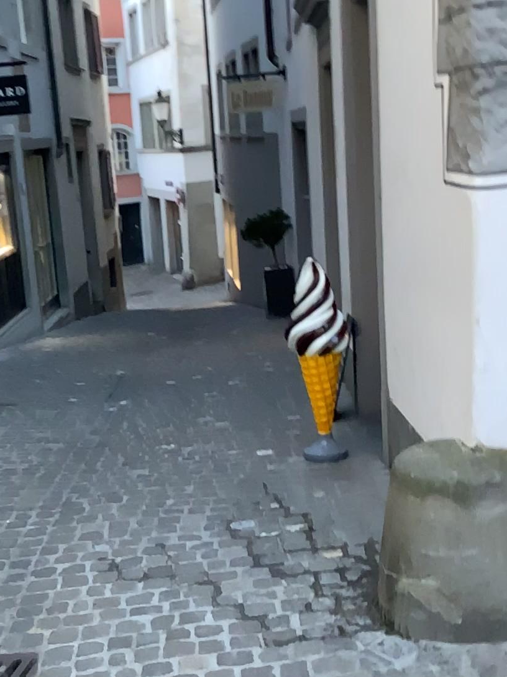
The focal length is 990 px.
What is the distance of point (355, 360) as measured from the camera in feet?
15.9

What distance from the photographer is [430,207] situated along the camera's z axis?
3.21 metres

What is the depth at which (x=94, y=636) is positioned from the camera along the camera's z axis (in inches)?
114

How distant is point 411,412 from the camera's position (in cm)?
378

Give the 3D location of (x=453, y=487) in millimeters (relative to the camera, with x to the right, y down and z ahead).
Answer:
(524, 391, 2666)

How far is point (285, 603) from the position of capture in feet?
9.77

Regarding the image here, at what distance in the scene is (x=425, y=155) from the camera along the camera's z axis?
3.26 m

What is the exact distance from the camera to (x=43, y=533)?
12.4 ft

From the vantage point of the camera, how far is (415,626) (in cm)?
269

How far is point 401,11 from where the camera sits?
3.16m

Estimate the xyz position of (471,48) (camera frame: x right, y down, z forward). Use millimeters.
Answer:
(565, -752, 2627)

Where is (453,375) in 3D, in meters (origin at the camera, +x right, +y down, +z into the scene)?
(0.56, 0.10, 2.87)
